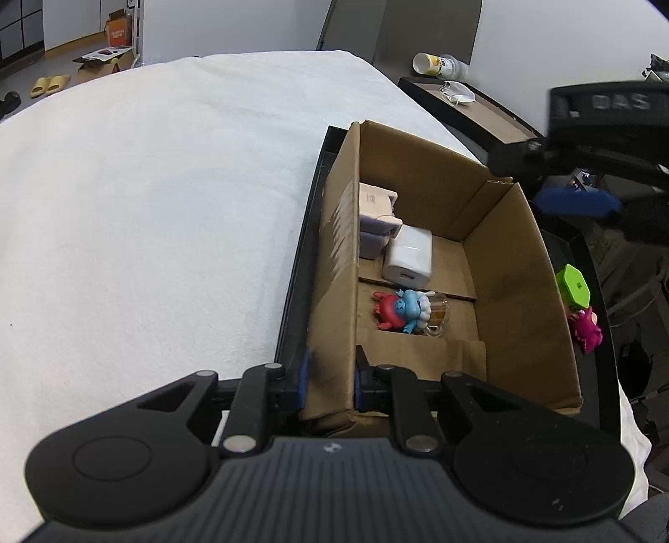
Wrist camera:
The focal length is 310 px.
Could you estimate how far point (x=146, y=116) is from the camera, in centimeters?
approx. 29.3 centimeters
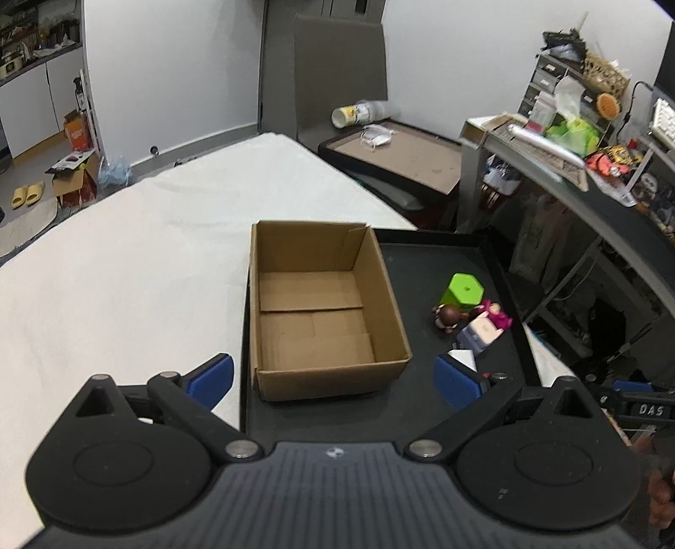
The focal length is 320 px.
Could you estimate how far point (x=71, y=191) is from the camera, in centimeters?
approx. 100.1 centimeters
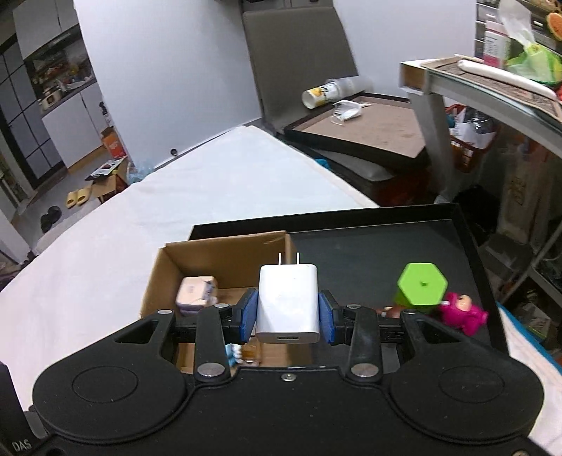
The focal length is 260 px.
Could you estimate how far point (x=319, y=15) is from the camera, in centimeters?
approx. 66.4 centimeters
